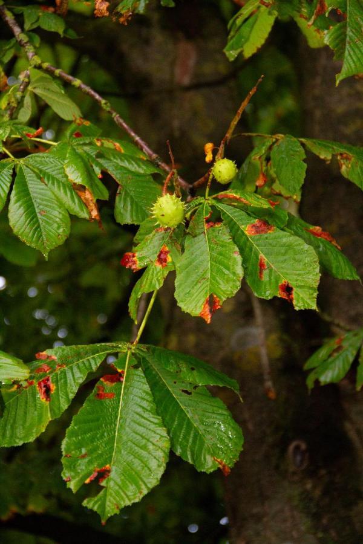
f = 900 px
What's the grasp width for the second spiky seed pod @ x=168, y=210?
0.04 meters
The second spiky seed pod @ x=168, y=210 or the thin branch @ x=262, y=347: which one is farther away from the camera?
The thin branch
